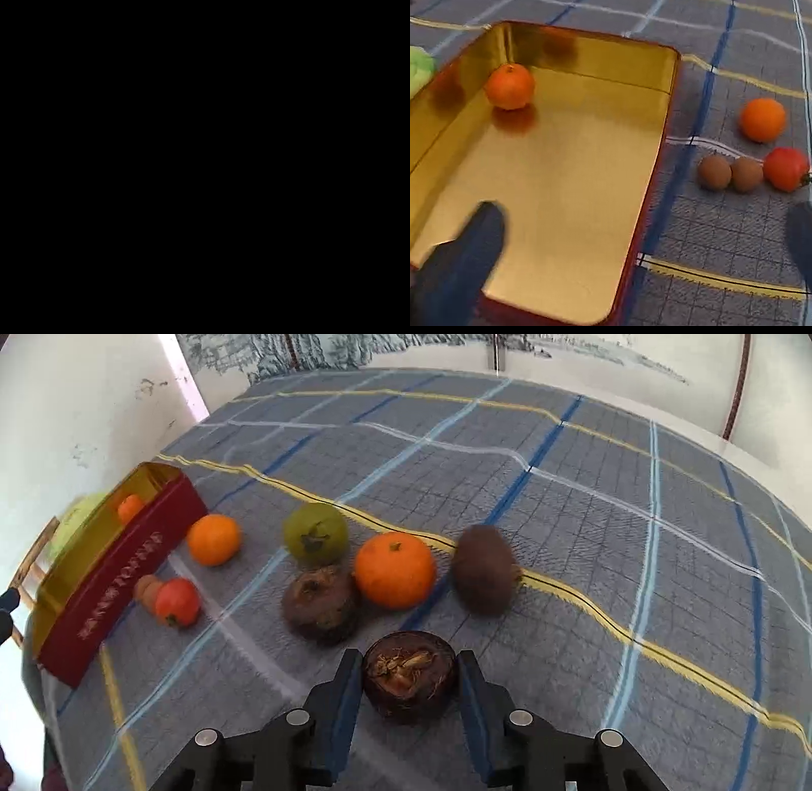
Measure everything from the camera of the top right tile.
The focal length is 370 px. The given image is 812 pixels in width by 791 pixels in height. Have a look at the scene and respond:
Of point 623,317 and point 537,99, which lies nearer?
point 623,317

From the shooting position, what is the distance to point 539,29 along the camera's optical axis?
0.316 meters

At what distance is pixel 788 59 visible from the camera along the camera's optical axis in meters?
0.383

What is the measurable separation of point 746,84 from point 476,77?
0.845ft

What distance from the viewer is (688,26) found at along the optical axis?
0.430 metres

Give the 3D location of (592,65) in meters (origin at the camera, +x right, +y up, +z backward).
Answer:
(-0.018, 0.090, -0.332)

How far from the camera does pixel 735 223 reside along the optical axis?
0.235 m

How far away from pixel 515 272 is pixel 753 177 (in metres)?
0.168

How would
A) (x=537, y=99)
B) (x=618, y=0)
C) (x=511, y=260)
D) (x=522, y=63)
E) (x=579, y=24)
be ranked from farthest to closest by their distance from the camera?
1. (x=618, y=0)
2. (x=579, y=24)
3. (x=522, y=63)
4. (x=537, y=99)
5. (x=511, y=260)

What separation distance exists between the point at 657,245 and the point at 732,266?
0.049 metres

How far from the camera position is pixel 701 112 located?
30.5cm

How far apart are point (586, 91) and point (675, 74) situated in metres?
0.090

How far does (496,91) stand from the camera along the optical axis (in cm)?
28.5

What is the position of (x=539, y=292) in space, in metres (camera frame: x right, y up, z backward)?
(-0.043, -0.077, -0.205)

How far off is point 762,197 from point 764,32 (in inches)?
11.03

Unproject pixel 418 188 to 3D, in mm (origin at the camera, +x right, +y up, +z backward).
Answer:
(-142, -23, -246)

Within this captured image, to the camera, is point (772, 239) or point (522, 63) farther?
point (522, 63)

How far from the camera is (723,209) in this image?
0.799 feet

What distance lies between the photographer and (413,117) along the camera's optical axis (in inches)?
9.41

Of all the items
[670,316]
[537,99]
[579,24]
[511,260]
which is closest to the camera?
[670,316]

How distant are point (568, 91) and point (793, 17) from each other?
14.81 inches

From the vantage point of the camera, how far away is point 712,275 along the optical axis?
21.0 cm

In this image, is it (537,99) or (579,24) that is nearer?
(537,99)
